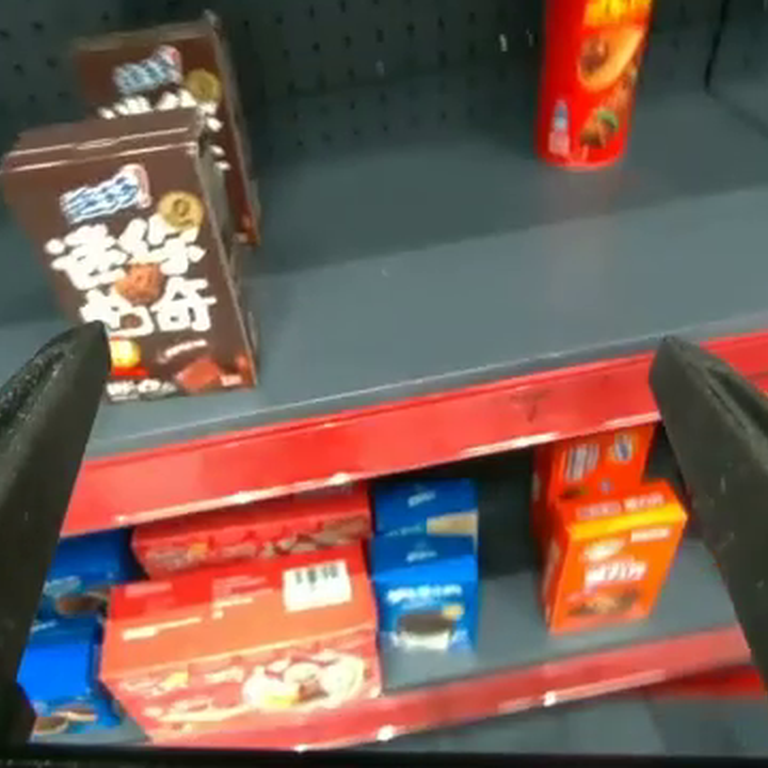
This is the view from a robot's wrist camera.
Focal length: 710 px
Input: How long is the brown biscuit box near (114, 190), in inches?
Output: 5.7 inches.
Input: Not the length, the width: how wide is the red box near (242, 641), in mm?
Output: 219 millimeters.
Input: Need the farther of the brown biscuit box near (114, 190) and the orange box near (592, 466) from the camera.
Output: The orange box.
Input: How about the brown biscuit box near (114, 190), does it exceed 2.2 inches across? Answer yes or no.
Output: Yes.
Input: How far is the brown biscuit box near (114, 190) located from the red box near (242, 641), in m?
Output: 0.385 meters.
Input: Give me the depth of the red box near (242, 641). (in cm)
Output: 56.4 centimeters.
